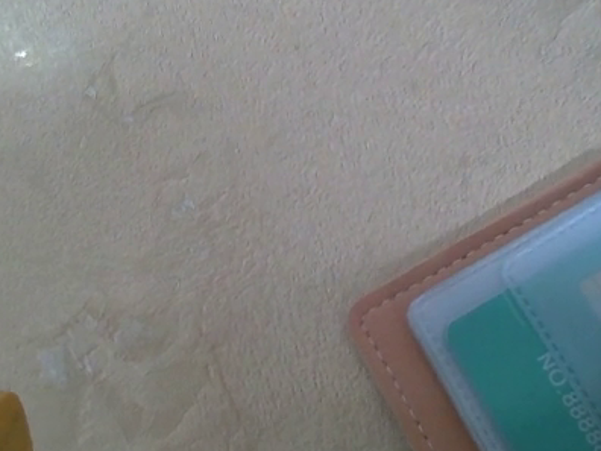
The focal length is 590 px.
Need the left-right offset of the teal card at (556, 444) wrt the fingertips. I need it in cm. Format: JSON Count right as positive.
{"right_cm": 4.0}
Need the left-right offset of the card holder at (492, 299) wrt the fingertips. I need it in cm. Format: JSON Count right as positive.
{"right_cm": 3.1}
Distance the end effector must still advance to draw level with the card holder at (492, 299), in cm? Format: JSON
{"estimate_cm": 1.5}
